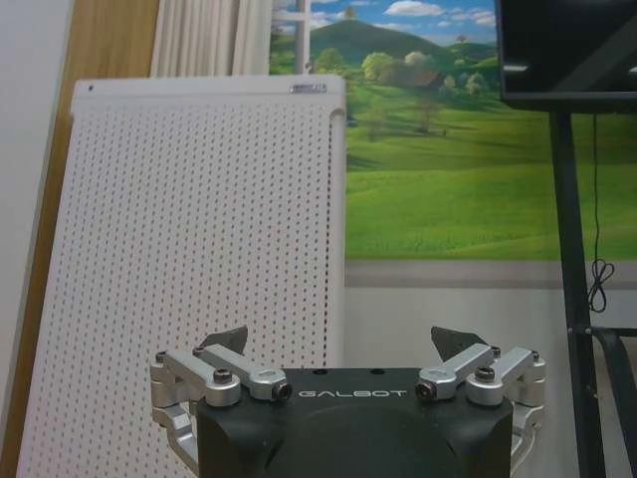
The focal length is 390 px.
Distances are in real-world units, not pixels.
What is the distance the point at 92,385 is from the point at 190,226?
323 millimetres

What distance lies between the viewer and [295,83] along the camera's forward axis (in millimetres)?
754

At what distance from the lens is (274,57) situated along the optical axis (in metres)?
1.359

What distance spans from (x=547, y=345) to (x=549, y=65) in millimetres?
759

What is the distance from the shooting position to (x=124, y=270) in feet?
2.344

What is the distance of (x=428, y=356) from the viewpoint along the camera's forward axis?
44.87 inches

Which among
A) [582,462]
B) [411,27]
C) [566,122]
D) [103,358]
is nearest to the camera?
[103,358]

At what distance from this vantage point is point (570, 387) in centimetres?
109.1

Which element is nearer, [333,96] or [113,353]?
[113,353]

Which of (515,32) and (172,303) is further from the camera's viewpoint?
(515,32)

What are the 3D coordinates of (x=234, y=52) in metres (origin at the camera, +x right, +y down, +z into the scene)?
(-0.263, -0.606, 1.222)

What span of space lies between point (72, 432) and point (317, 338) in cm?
44.8

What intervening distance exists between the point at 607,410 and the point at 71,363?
4.314 ft

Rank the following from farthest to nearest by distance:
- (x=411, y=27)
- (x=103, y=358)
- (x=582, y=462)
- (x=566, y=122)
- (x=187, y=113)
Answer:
(x=411, y=27) > (x=566, y=122) > (x=582, y=462) > (x=187, y=113) > (x=103, y=358)

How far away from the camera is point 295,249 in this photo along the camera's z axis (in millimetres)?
697

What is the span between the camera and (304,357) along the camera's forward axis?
2.173ft

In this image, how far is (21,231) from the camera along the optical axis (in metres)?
0.771

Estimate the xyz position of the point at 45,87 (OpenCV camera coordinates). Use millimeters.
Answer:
(-577, -337, 825)

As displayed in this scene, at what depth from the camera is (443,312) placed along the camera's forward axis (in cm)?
115.9

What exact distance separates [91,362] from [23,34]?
0.730 meters

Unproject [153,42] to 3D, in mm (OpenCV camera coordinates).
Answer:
(-516, -639, 1222)

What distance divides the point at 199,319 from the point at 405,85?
1.030m

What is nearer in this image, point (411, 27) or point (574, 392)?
point (574, 392)
